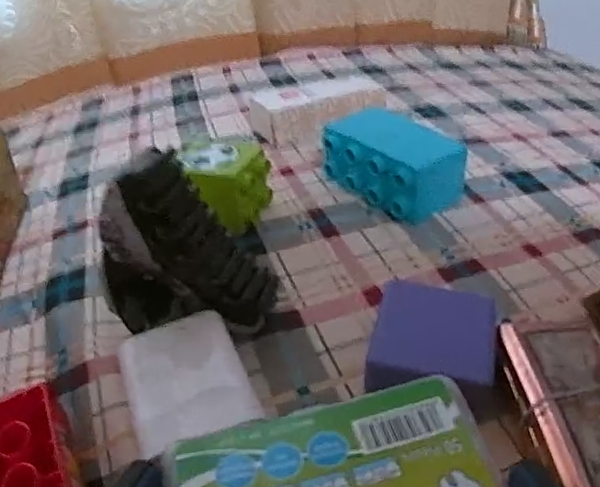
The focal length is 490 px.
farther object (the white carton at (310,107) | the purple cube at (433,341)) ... The white carton.
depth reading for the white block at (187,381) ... 135 mm.
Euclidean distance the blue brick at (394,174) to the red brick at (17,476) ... 190 mm.
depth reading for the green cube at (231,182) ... 213 mm.
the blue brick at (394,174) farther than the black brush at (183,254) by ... 63 mm.
